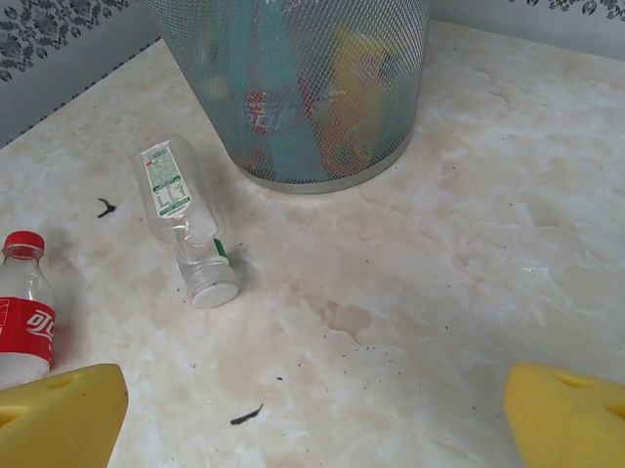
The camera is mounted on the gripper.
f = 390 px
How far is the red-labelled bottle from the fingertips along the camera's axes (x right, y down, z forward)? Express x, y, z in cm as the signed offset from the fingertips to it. [-23.4, 1.1, 21.7]
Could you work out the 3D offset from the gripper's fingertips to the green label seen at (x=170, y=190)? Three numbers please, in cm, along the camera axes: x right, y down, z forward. [-12.3, -7.6, 23.7]
